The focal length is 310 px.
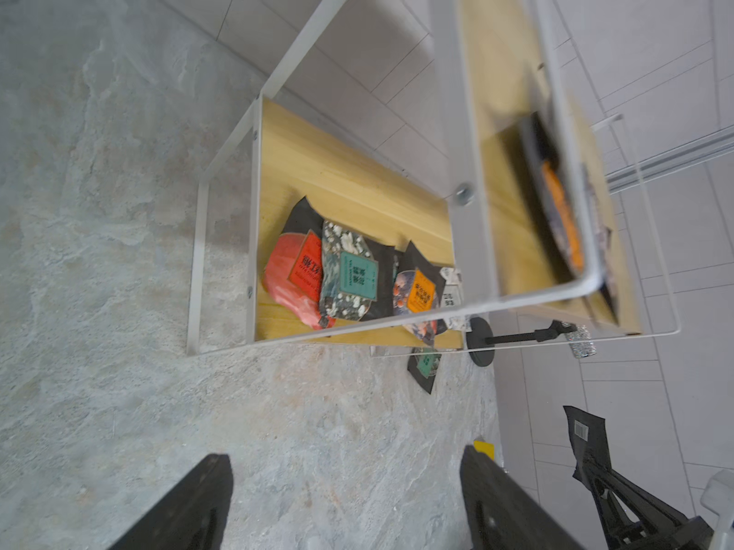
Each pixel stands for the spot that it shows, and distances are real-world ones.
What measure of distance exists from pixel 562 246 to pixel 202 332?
34.2 cm

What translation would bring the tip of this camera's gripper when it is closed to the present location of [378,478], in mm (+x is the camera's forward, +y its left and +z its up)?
(367, -22, -239)

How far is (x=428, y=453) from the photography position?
1.802 feet

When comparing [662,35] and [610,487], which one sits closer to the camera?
[610,487]

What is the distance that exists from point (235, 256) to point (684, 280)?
829mm

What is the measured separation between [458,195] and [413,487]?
535mm

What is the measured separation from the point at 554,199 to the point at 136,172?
0.39m

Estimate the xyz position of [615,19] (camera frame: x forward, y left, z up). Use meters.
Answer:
(0.457, -0.338, 0.326)

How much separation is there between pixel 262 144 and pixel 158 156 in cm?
17.9

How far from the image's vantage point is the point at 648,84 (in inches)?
21.14

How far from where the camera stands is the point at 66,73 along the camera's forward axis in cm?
29.9

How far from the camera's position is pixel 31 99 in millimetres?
275

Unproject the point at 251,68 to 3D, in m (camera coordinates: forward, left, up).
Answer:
(0.463, 0.174, 0.288)

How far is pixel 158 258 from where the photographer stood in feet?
1.05

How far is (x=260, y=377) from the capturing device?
0.37 m

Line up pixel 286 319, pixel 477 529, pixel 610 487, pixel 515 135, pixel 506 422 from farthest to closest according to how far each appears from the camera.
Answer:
pixel 506 422
pixel 610 487
pixel 286 319
pixel 515 135
pixel 477 529

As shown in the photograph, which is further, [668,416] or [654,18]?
[668,416]

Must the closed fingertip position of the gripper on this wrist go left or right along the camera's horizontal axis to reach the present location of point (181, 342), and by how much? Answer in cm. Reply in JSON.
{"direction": "left", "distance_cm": 19.5}

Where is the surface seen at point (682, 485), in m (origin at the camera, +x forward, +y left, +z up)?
(0.578, -0.572, -0.359)

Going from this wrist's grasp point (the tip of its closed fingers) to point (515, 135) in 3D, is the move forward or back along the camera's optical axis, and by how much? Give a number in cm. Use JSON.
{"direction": "forward", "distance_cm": 4.2}

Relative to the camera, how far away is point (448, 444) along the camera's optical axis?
0.60 metres

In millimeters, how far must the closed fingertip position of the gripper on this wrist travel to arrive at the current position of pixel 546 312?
108

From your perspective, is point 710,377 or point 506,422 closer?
point 710,377

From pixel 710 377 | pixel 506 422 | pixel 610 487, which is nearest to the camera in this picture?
pixel 610 487

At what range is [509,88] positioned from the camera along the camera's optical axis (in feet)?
0.47

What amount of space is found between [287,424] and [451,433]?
371 millimetres

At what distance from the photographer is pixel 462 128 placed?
0.377 feet
